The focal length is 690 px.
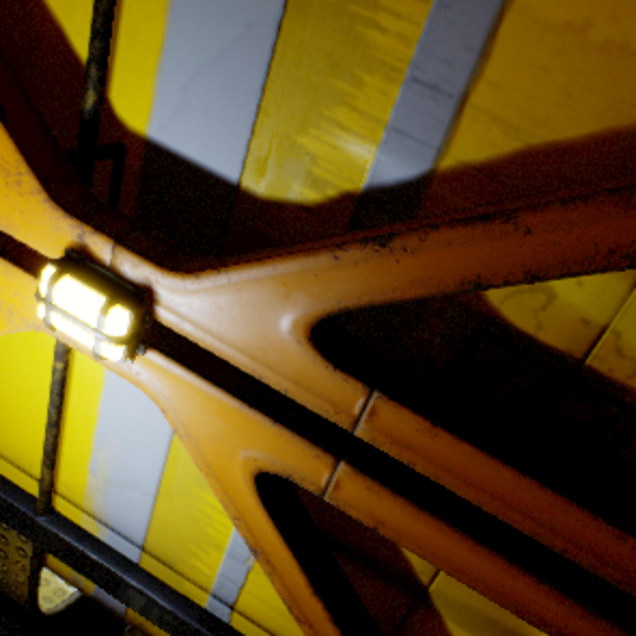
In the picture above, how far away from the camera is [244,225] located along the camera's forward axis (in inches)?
50.1

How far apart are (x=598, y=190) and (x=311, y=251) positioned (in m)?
0.39

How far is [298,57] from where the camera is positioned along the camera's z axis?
44.8 inches

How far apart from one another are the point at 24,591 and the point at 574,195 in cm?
189

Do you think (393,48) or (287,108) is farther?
(287,108)

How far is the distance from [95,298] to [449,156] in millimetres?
618

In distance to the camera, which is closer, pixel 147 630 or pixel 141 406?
pixel 141 406

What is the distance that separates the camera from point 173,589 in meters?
1.70

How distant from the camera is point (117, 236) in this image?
4.01 ft

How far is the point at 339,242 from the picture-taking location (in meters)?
1.04

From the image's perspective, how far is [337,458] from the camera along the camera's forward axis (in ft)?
3.78

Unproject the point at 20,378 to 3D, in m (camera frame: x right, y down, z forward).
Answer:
(-0.73, 0.16, 1.68)

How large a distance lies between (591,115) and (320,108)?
40 centimetres

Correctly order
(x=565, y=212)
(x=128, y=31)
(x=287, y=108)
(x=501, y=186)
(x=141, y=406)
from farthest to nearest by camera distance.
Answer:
(x=141, y=406) > (x=128, y=31) > (x=287, y=108) > (x=501, y=186) > (x=565, y=212)

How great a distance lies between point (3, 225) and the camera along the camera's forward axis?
1302 millimetres

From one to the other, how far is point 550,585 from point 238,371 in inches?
25.6

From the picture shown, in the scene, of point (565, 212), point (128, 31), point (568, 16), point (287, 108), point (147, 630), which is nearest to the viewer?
point (565, 212)

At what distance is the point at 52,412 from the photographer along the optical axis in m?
1.60

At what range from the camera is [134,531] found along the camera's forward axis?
169 centimetres

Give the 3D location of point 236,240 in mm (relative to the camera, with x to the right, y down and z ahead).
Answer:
(-151, -130, 1290)

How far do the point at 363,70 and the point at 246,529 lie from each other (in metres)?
0.83

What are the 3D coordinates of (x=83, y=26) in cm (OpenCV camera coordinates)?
(-41, -49, 128)
